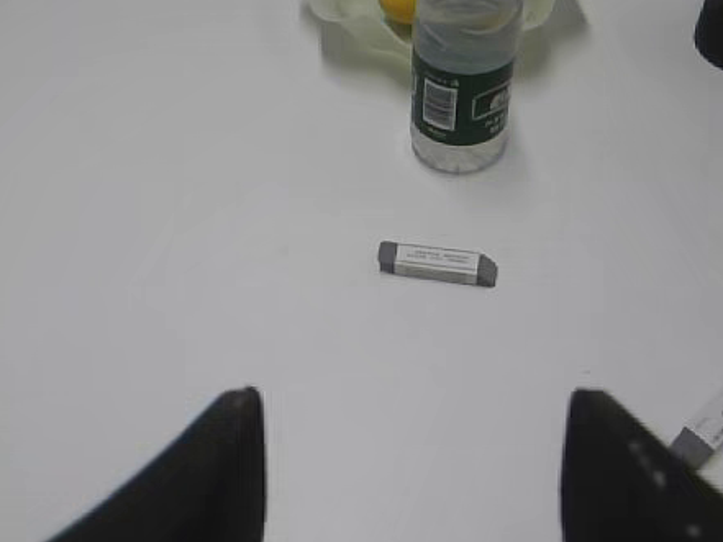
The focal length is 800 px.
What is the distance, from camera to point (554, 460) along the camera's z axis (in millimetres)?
370

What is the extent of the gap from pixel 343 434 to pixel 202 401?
7.1cm

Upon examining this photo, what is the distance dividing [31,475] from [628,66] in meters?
0.440

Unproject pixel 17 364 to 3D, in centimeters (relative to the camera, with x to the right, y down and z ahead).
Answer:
(-17.0, 4.6, 41.3)

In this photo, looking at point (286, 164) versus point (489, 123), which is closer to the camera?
point (489, 123)

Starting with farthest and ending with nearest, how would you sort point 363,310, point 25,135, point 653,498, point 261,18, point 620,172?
point 261,18 > point 25,135 > point 620,172 > point 363,310 > point 653,498

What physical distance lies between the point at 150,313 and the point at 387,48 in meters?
0.242

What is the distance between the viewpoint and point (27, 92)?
1.794 feet

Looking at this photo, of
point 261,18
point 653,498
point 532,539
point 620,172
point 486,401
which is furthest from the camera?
point 261,18

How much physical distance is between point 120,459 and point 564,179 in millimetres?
290

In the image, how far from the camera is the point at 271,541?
1.157 feet

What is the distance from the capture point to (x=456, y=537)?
350 millimetres

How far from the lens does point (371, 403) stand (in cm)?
39.2

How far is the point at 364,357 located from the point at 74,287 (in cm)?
16.3

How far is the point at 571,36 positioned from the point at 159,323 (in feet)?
1.156

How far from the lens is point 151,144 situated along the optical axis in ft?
1.676

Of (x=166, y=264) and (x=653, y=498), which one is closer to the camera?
(x=653, y=498)

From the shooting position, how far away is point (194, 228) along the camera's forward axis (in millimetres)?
466

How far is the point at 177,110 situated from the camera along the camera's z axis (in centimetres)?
53.2

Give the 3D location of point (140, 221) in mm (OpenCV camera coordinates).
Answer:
(-127, -29, 471)

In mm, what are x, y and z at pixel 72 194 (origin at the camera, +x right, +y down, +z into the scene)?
(-171, -46, 487)

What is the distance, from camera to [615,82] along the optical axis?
1.755 feet

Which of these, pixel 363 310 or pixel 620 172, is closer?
pixel 363 310
